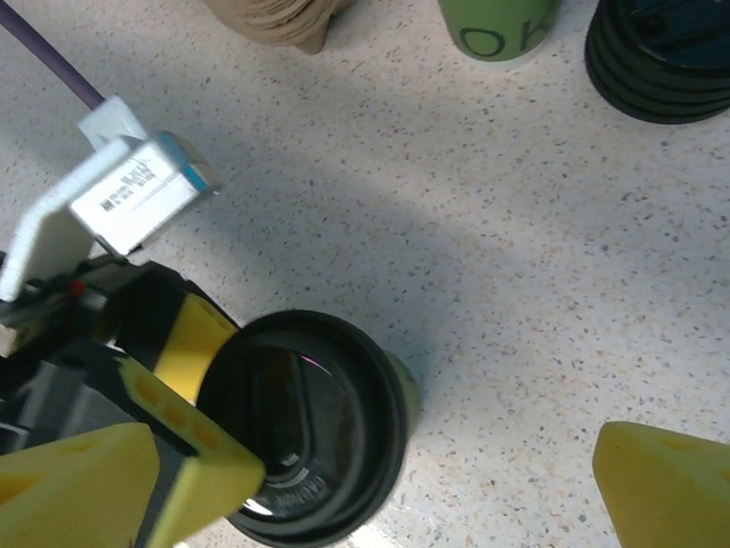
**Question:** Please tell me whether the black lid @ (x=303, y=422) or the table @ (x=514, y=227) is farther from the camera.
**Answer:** table

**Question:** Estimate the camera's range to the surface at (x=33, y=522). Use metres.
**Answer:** 0.061

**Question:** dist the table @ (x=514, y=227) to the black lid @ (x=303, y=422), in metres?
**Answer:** 0.173

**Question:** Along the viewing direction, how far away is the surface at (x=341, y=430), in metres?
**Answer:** 0.154

